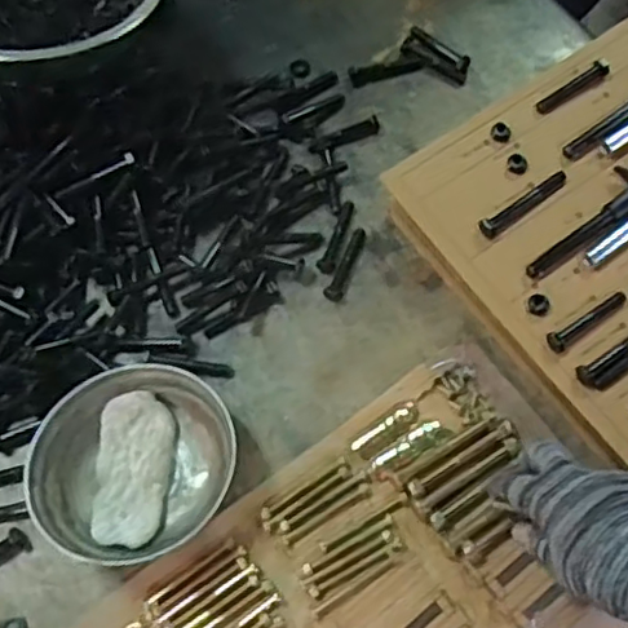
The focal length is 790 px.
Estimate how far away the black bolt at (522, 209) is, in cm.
67.7
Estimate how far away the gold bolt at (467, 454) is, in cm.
61.6
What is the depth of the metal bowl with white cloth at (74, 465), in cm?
59.3
